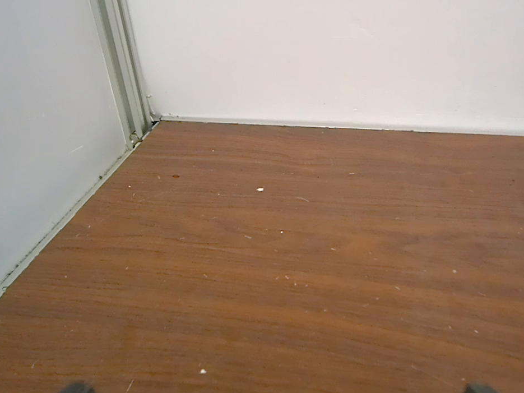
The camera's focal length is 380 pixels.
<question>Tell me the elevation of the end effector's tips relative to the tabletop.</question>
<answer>approximately 119 mm</answer>
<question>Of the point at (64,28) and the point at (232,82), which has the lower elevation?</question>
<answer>the point at (232,82)</answer>
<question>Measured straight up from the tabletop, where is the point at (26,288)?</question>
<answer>approximately 0 mm</answer>
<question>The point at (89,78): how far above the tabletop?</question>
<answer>approximately 82 mm</answer>
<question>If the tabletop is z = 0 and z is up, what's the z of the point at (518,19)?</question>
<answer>approximately 112 mm</answer>
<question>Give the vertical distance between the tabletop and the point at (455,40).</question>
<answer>approximately 92 mm</answer>
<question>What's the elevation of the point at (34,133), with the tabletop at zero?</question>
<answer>approximately 63 mm</answer>
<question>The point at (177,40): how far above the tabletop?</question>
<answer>approximately 93 mm</answer>
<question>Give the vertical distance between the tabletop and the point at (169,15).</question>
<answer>approximately 122 mm</answer>
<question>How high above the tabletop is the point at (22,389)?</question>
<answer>approximately 0 mm</answer>
